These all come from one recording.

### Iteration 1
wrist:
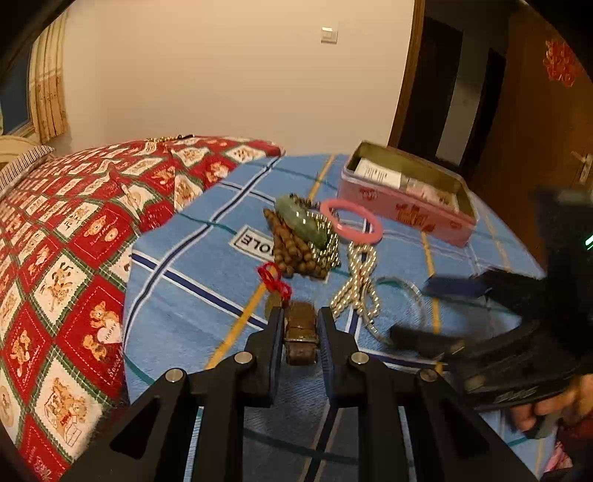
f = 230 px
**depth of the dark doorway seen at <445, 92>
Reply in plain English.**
The estimated depth of the dark doorway seen at <445, 92> from the camera is 184 centimetres.

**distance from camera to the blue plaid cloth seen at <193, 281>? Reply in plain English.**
The blue plaid cloth seen at <193, 281> lies at roughly 16 centimetres from the camera.


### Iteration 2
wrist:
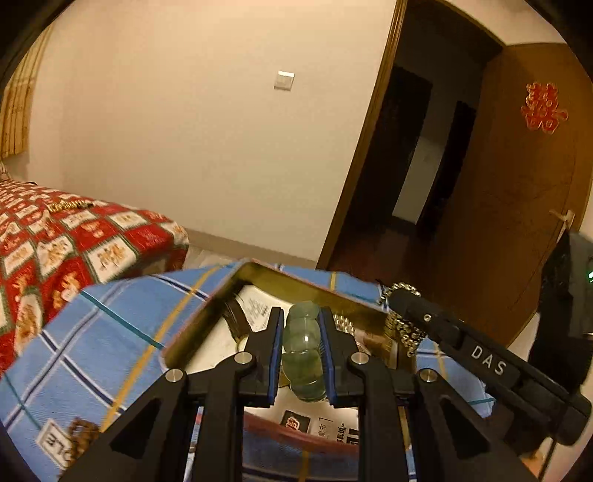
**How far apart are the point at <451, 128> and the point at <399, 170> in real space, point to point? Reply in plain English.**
The distance of the point at <451, 128> from the point at <399, 170> is about 100 centimetres.

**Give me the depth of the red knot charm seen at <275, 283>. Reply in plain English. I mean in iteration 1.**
From the lens, the red knot charm seen at <275, 283> is about 18 centimetres away.

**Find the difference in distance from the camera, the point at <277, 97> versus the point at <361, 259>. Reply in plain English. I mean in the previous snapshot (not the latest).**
Relative to the camera, the point at <277, 97> is deeper than the point at <361, 259> by 88 centimetres.

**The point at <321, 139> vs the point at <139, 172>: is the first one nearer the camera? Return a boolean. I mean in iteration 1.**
False

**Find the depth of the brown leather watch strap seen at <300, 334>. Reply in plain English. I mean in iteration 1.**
The camera is separated from the brown leather watch strap seen at <300, 334> by 11 centimetres.

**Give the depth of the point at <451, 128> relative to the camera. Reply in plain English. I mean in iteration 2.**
Seen from the camera, the point at <451, 128> lies at a depth of 210 centimetres.

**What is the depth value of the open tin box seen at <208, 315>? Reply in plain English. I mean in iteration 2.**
The estimated depth of the open tin box seen at <208, 315> from the camera is 19 centimetres.

